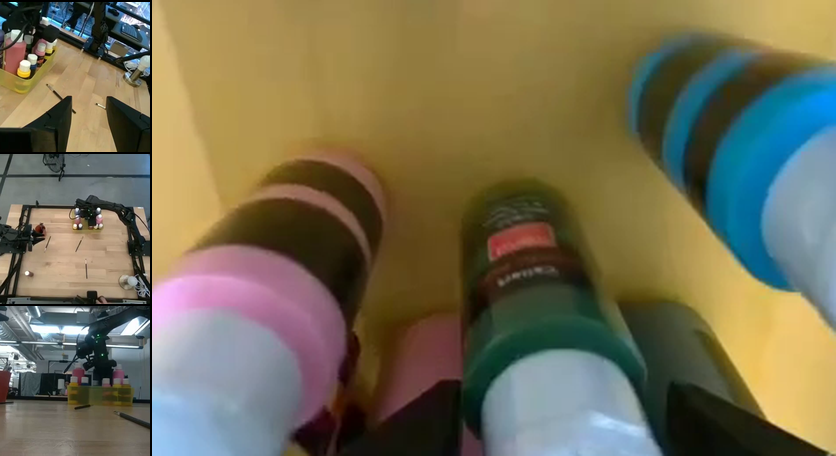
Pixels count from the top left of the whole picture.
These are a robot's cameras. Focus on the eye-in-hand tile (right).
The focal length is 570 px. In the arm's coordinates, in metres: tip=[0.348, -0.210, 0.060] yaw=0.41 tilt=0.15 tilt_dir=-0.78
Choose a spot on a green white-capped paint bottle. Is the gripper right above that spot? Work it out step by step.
Green white-capped paint bottle: pixel (546, 373)
Going straight down, the gripper lands at: (572, 406)
Offset right in the image ≈ -0.007 m
Offset up in the image ≈ 0.019 m
Image right, in the arm's axes = (cos(yaw), sin(yaw)) = (cos(0.41), sin(0.41)) = (0.917, 0.399)
Image up, in the arm's axes = (-sin(yaw), cos(yaw)) = (-0.399, 0.917)
Move = offset right · image right + offset up · image up = -0.007 · (0.917, 0.399) + 0.019 · (-0.399, 0.917) = (-0.014, 0.015) m
Target = tip + move = (0.348, -0.210) + (-0.014, 0.015) = (0.334, -0.195) m
Distance to move = √((-0.014)² + 0.015²) = 0.021 m
Lined up (within 0.02 m)? 0.021 ≥ 0.02, so no
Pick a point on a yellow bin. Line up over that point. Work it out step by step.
Yellow bin: pixel (487, 85)
Going straight down, the gripper lands at: (572, 406)
Offset right in the image ≈ -0.014 m
Offset up in the image ≈ 0.049 m
Image right, in the arm's axes = (cos(yaw), sin(yaw)) = (cos(0.41), sin(0.41)) = (0.917, 0.399)
Image up, in the arm's axes = (-sin(yaw), cos(yaw)) = (-0.399, 0.917)
Move = offset right · image right + offset up · image up = -0.014 · (0.917, 0.399) + 0.049 · (-0.399, 0.917) = (-0.032, 0.039) m
Target = tip + move = (0.348, -0.210) + (-0.032, 0.039) = (0.316, -0.171) m
Distance to move = √((-0.032)² + 0.039²) = 0.050 m
Lined up before moving (within 0.02 m)? 0.050 ≥ 0.02, so no
